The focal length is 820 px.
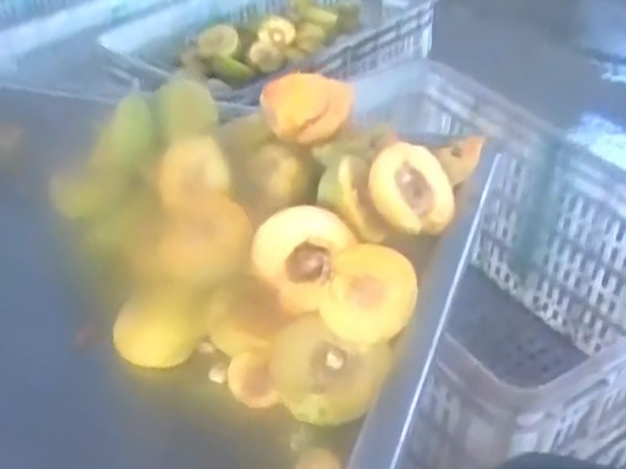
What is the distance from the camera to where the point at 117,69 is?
1.224 m

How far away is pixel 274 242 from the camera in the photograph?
0.501 meters

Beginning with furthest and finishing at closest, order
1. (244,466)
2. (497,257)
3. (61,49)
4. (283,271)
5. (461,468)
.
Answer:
1. (61,49)
2. (497,257)
3. (461,468)
4. (283,271)
5. (244,466)

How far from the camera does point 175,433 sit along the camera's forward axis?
0.467 meters

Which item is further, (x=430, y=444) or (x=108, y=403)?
(x=430, y=444)

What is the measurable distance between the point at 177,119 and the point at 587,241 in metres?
0.569

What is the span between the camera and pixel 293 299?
50.0cm

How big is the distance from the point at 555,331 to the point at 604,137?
562mm

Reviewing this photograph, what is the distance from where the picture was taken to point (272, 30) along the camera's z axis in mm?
1270

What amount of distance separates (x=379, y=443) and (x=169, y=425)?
0.127 m

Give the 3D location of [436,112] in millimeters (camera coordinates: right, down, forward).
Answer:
(170, -168, 1131)

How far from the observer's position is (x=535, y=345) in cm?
106.7

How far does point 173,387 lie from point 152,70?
2.571 feet

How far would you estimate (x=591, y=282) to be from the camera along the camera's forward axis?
39.60 inches

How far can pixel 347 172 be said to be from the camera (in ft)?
1.705

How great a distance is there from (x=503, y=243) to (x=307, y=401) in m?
0.689

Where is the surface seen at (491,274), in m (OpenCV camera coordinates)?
(0.243, 0.055, 1.119)

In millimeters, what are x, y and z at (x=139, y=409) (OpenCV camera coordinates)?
(-101, 102, 475)

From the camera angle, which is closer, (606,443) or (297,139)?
(297,139)

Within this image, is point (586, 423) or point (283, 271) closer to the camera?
point (283, 271)

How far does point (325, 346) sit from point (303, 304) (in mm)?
31

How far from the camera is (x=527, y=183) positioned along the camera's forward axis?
1022 millimetres

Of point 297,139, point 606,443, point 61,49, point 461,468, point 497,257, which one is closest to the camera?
point 297,139
